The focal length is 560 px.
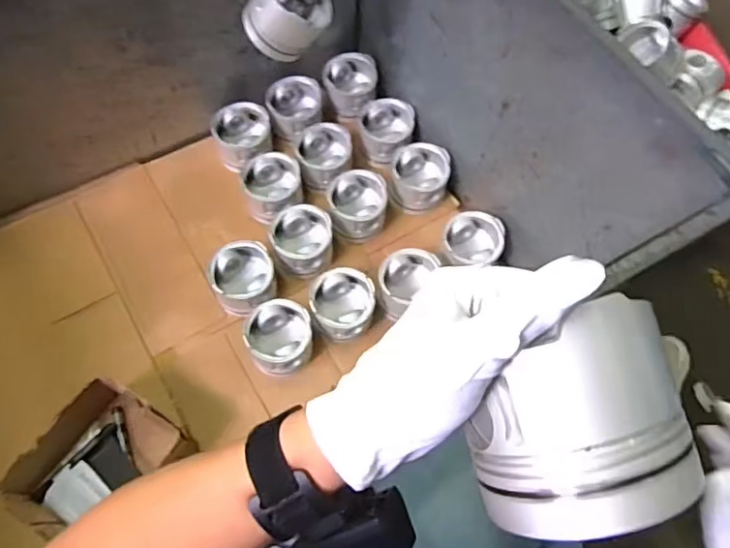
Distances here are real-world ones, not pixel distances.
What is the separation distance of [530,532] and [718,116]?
3.032 ft

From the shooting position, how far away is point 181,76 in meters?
0.973

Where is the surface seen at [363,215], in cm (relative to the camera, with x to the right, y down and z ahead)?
(-0.2, -9.9, 95.1)

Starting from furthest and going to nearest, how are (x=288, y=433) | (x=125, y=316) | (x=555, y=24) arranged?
(x=125, y=316) → (x=555, y=24) → (x=288, y=433)

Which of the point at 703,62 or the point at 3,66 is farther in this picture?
the point at 703,62

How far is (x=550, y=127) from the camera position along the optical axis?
74.6 centimetres

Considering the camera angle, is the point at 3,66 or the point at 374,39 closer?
the point at 3,66

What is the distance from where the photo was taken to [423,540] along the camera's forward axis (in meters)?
0.452

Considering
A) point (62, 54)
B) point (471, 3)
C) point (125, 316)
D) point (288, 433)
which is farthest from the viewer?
point (125, 316)

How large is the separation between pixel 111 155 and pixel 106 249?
180 mm

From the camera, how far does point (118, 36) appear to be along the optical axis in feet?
2.781

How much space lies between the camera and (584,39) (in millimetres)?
627

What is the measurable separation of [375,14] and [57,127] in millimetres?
584

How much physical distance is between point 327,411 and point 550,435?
0.106m

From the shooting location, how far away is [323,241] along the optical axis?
0.937 m

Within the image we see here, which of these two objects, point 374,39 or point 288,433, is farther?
point 374,39

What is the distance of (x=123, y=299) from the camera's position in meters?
0.968

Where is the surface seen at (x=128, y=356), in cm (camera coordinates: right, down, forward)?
(-39.8, 13.9, 94.6)

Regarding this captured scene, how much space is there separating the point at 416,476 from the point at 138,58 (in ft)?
2.578

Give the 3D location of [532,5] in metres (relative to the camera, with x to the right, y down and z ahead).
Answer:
(0.200, -0.320, 0.670)

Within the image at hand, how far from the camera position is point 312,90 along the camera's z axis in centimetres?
105.5

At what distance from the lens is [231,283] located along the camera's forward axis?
925 millimetres

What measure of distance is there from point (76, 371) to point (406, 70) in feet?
2.507
